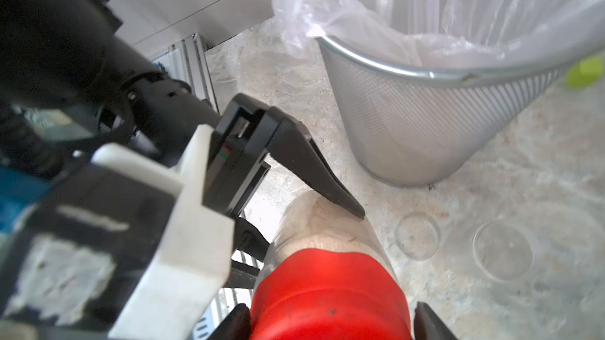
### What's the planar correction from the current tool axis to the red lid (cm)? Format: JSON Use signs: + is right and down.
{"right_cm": 0.1, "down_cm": -2.0}

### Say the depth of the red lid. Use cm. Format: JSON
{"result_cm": 7.4}

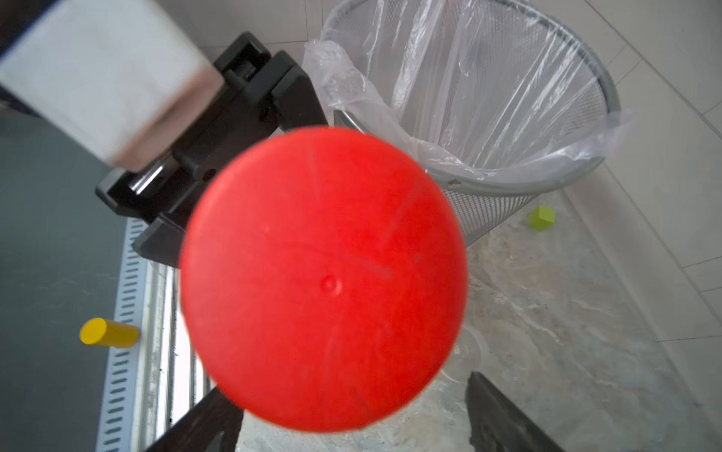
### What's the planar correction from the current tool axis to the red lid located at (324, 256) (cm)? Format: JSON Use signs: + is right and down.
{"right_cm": -0.6, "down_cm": -6.2}

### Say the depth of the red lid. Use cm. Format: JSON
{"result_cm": 5.2}

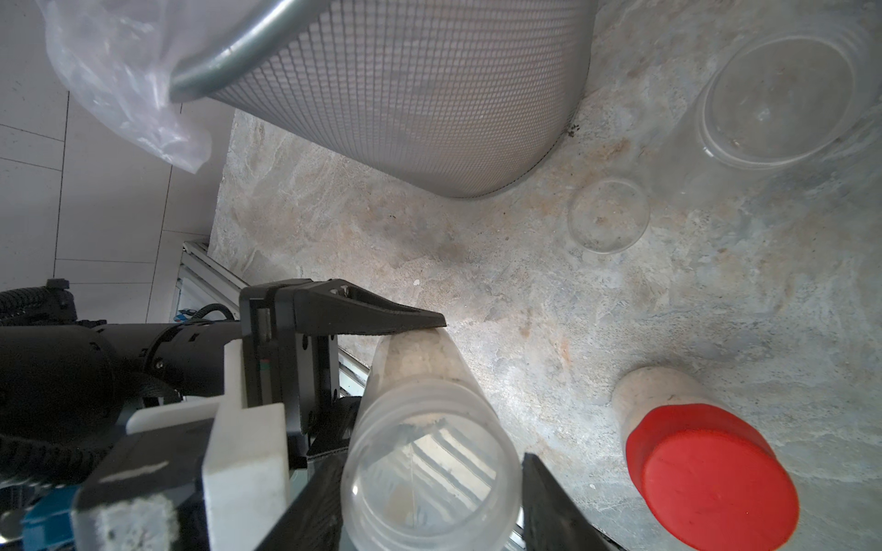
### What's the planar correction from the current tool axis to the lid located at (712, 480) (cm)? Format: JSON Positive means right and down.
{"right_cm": 15.3, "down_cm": 7.1}

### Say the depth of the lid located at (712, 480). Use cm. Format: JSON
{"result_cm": 16.6}

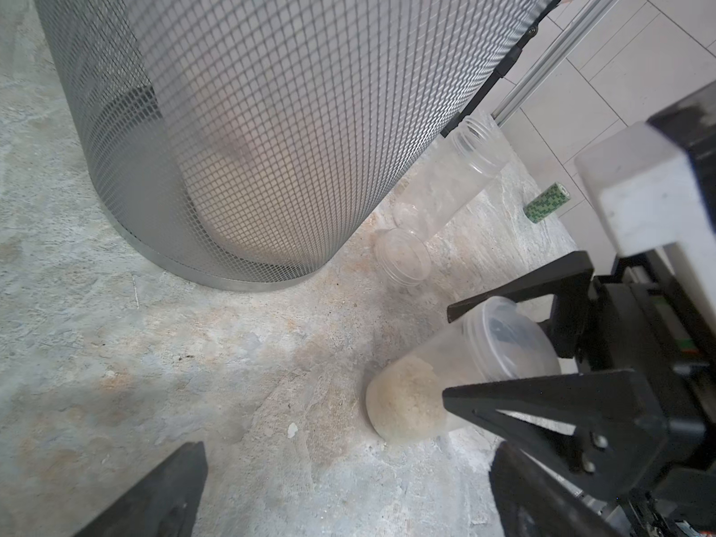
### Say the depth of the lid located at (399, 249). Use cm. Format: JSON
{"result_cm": 34.0}

